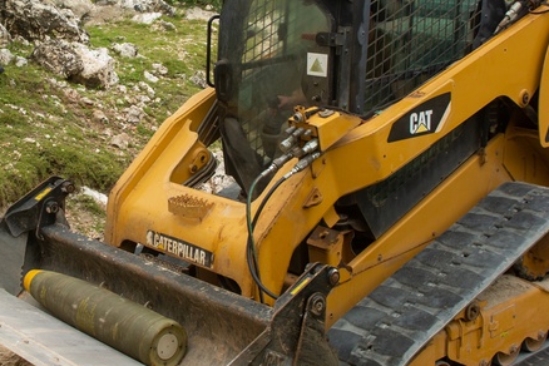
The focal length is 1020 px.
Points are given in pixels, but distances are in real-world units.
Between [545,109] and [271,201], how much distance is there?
184 cm

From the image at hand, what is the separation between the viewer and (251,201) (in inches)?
171

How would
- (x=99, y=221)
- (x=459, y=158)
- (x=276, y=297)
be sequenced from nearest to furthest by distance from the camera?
(x=276, y=297) < (x=459, y=158) < (x=99, y=221)

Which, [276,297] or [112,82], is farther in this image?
[112,82]

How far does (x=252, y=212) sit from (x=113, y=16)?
21.5 ft

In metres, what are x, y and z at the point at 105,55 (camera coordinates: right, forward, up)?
(-1.44, 8.62, 1.09)

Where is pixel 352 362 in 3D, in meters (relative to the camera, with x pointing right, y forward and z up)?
(0.33, 4.43, -0.76)

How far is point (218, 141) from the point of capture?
6069mm

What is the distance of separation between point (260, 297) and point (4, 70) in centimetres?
424

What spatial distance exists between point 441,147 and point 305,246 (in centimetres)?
96

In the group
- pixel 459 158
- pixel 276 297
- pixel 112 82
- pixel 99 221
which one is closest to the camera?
pixel 276 297

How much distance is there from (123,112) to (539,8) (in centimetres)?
384

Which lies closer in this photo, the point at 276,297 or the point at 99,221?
the point at 276,297

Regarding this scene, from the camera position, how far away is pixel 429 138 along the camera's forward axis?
4833 millimetres

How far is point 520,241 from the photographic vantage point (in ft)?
16.3

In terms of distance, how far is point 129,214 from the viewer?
16.8 ft

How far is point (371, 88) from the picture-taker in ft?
15.7

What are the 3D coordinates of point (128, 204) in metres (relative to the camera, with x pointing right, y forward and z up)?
(-0.74, 5.16, -0.11)

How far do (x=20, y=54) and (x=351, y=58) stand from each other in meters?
4.50

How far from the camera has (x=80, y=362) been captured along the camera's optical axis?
4.30 metres

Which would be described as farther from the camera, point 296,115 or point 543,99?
point 543,99

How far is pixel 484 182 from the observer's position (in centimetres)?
554

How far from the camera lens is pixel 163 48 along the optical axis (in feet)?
31.9
